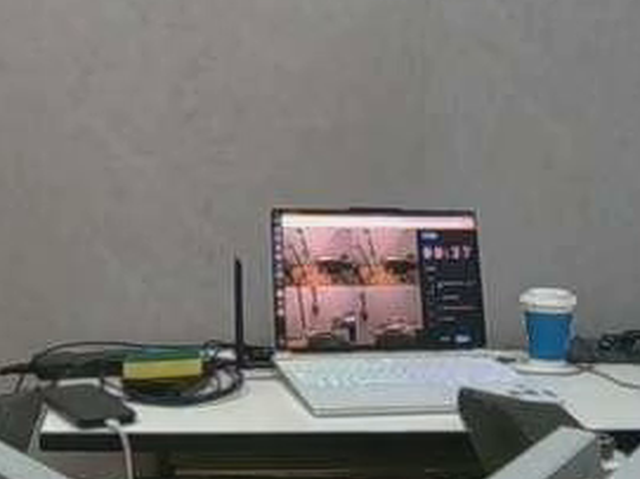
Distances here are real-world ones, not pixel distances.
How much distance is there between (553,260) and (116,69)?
31.08 inches

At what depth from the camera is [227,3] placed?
128.3cm

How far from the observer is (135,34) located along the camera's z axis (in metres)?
1.259

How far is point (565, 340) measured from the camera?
1281mm

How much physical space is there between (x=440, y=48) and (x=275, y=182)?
1.159 feet

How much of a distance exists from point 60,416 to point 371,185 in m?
0.633

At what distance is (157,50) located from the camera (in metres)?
1.267

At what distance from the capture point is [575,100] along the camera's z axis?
1.415 meters

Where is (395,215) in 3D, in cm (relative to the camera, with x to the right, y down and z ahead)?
(10.8, -3.8, 123.8)

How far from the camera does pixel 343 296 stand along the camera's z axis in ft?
3.936

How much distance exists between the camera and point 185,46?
1.276m

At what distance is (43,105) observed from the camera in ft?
4.066

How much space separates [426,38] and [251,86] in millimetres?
300

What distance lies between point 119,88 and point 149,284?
12.54 inches

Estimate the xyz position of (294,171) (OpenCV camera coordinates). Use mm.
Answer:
(-46, -113, 1325)

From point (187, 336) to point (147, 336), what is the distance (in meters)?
0.065

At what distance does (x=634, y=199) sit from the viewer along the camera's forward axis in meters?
1.449

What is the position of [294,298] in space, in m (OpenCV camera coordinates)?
(-0.041, 0.082, 1.180)
